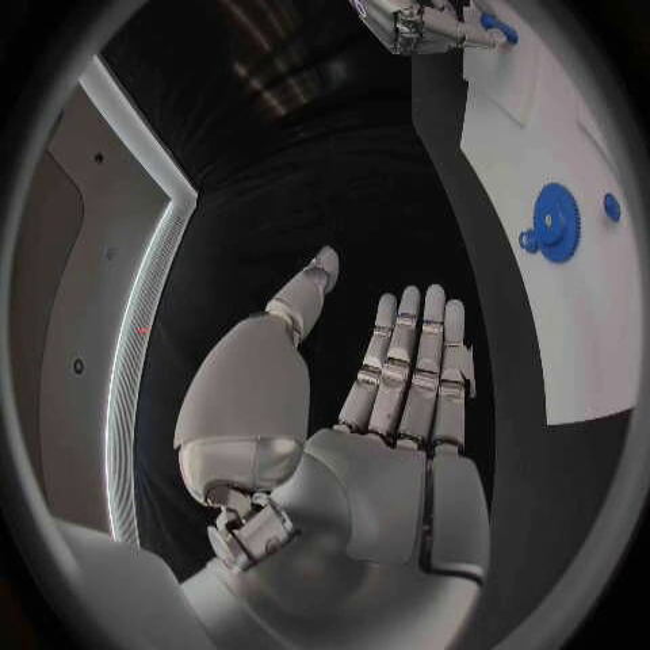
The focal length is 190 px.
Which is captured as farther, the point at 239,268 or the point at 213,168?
the point at 213,168

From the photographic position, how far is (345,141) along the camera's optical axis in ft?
2.768

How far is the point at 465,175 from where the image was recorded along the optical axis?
230mm

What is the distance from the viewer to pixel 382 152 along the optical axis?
2.430 ft

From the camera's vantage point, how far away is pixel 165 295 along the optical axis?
115.1 centimetres

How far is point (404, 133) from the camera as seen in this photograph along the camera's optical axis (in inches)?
29.02

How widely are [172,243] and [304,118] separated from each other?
1.379m

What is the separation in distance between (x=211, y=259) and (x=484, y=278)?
1.244 m

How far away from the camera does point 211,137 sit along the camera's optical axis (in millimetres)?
1011

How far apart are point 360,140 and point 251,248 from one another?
745 millimetres

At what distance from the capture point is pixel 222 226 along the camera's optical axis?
3.406 feet

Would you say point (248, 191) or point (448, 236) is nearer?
point (448, 236)

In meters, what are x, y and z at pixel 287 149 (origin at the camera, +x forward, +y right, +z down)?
(1.014, -0.265, -0.932)

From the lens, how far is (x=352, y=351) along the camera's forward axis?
563mm

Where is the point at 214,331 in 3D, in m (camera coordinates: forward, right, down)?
(0.813, -0.549, 0.020)

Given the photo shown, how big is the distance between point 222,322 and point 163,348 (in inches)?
26.77

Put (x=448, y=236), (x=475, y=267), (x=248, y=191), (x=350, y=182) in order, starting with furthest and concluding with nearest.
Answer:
(x=248, y=191) > (x=350, y=182) > (x=448, y=236) > (x=475, y=267)

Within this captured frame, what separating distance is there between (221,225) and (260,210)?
35.7cm

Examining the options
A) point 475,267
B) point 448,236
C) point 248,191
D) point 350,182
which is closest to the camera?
point 475,267

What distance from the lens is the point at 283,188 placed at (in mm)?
896

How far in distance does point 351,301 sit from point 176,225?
176.3 cm

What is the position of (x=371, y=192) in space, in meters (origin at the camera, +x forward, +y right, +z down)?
(0.694, 0.182, -0.443)
